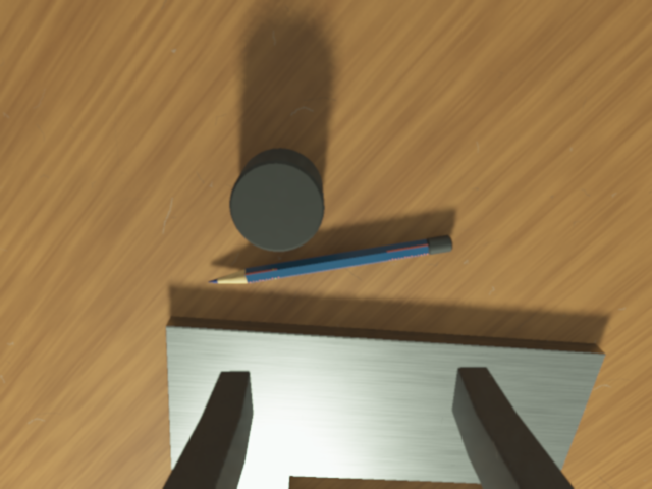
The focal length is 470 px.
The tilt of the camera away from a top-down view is 22 deg.
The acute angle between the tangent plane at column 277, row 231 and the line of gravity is 90 deg.
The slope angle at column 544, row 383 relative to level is 0 deg.
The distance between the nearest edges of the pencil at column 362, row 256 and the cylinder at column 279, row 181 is 1.4 cm.
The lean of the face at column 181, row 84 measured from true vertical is 90 deg.
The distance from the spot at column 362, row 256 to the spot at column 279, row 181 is 5.5 cm.
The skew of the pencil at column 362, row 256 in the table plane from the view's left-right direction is 9 deg.
